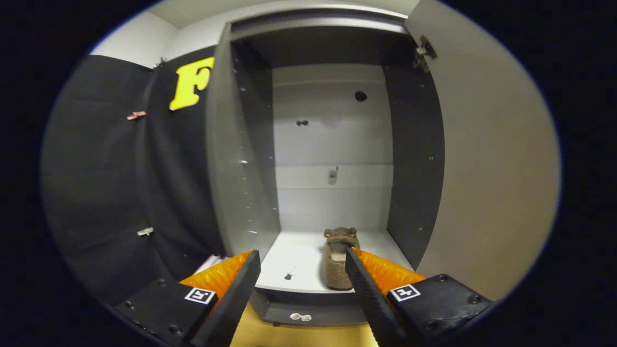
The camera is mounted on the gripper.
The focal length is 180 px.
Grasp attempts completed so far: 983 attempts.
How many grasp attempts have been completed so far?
A total of 983 grasp attempts have been completed so far.
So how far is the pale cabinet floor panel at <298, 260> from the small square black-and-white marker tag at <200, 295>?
36.7 centimetres
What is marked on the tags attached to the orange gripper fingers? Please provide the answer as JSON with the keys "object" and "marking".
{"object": "tags on the gripper fingers", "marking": "black-and-white square pattern"}
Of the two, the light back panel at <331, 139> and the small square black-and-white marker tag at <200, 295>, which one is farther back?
The light back panel
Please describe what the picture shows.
The picture shows a wide-angle view of an open, mostly empty cabinet with a brown object on its pale floor, seen from behind a gripper with two orange fingers.
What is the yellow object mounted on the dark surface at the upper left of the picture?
It is a yellow letter F.
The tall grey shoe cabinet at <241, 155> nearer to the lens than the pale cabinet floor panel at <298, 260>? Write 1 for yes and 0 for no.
1
